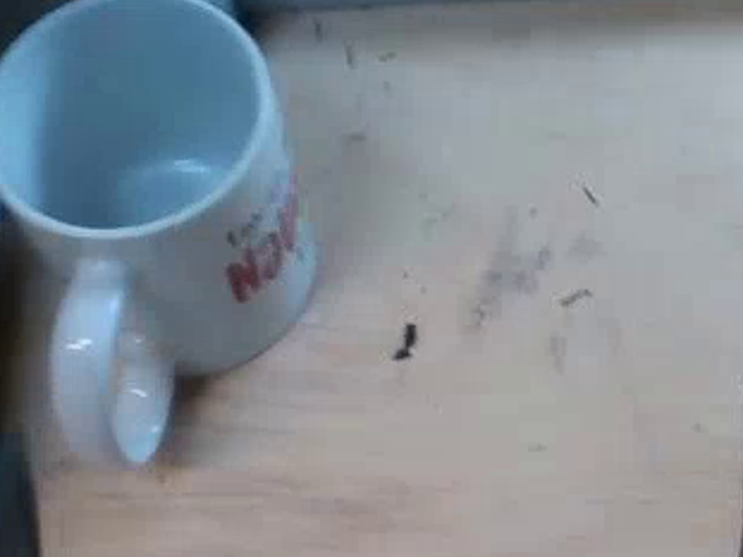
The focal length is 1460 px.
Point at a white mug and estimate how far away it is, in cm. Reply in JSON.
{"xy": [132, 127], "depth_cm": 45.5}
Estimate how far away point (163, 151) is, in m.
0.465
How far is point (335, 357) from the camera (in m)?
0.465
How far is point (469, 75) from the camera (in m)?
0.514
